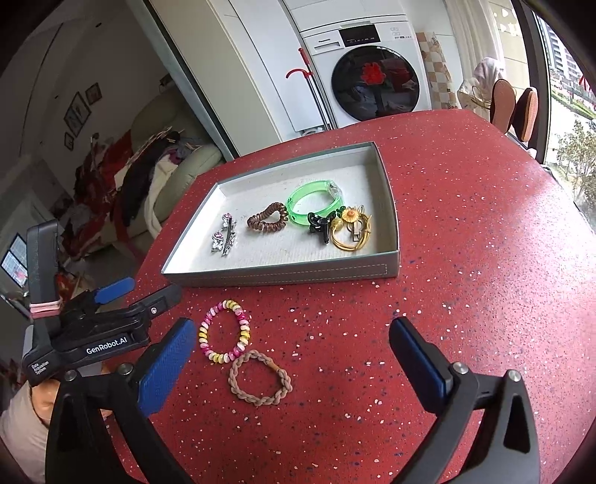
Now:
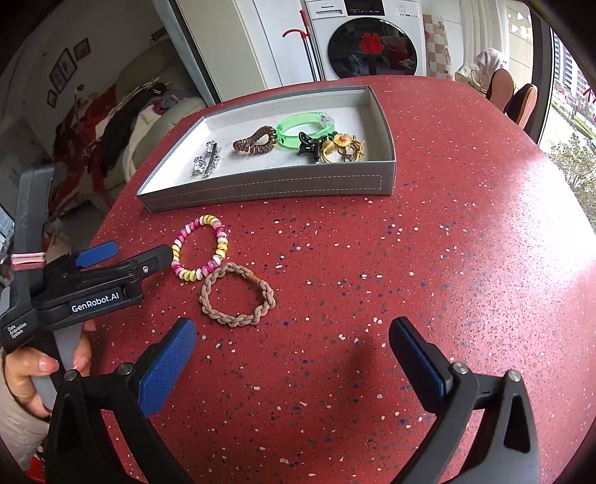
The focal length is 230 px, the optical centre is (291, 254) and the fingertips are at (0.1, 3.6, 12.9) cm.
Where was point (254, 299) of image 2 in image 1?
[275, 382]
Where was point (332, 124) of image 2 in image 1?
[340, 196]
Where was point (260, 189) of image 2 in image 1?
[275, 278]
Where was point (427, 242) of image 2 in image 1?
[428, 325]
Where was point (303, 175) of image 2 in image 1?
[312, 268]
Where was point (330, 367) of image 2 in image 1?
[337, 438]
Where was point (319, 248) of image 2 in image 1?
[330, 337]
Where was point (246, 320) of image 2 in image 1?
[268, 401]
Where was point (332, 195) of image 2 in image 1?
[341, 281]
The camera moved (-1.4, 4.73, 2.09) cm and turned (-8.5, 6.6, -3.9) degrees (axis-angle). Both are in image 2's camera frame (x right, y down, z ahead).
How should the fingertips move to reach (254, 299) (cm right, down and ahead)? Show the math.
Same point in image 1: (275, 382)
Lens distortion: too large to triangulate
Estimated depth ≈ 15.9 cm
Right of the camera = (x − centre x) × depth ÷ focal length = (254 − 291) × 15.9 ÷ 230 = -2.6 cm
Down from the camera = (y − centre y) × depth ÷ focal length = (299 − 254) × 15.9 ÷ 230 = 3.1 cm
From the fingertips = (right, down, depth) − fingertips = (-2.6, 3.1, 15.9) − (0.1, 3.6, 12.9) = (-2.7, -0.5, 3.0) cm
Between the fingers? no
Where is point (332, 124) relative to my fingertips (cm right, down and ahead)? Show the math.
Same point in image 1: (340, 196)
Lens distortion: too large to triangulate
Estimated depth ≈ 23.3 cm
Right of the camera ≈ 4.7 cm
Down from the camera ≈ -15.1 cm
From the fingertips = (right, down, depth) − fingertips = (4.7, -15.1, 23.3) − (0.1, 3.6, 12.9) = (4.6, -18.7, 10.4) cm
Between the fingers? no
